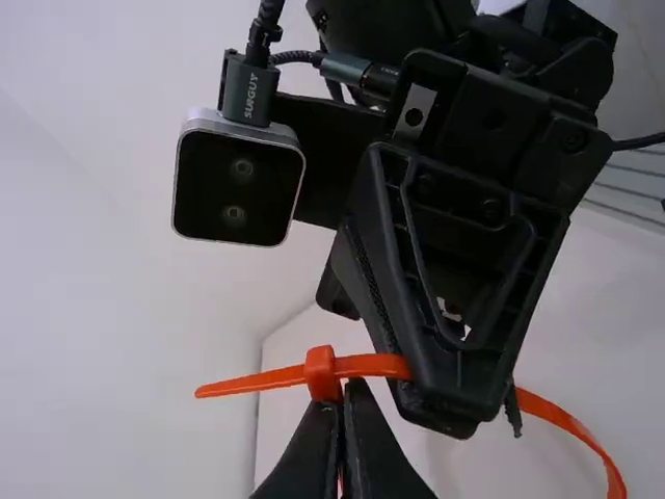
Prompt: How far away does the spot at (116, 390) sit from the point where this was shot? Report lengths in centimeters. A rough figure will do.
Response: About 54 centimeters

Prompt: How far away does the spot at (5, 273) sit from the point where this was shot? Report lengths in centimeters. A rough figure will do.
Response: About 51 centimeters

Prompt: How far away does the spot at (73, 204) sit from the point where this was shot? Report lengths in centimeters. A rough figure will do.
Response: About 72 centimeters

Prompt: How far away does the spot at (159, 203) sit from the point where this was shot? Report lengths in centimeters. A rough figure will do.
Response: About 85 centimeters

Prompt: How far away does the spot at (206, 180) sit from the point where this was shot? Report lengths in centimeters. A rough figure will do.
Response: About 14 centimeters

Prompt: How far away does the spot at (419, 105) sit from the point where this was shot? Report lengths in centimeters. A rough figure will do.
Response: About 13 centimeters

